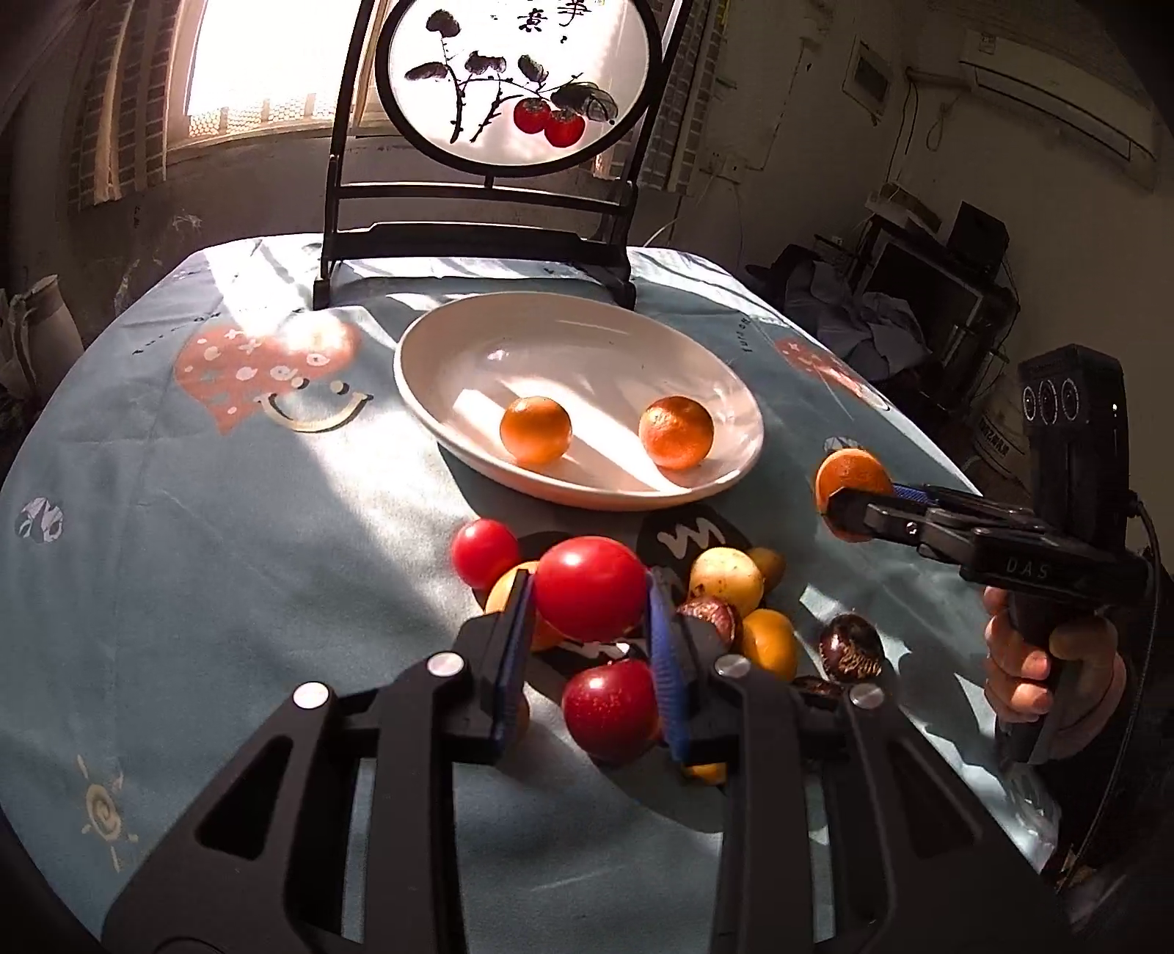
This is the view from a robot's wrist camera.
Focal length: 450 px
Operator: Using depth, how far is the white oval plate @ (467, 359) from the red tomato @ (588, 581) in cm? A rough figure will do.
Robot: 25 cm
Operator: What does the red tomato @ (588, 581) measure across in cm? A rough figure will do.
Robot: 3 cm
